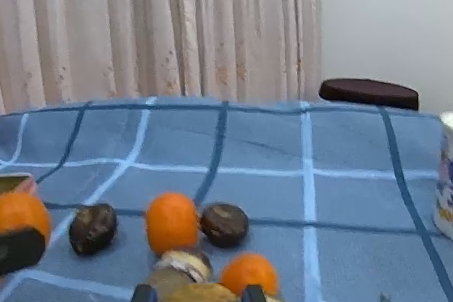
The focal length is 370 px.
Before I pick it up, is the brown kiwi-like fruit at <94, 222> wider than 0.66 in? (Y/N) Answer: Y
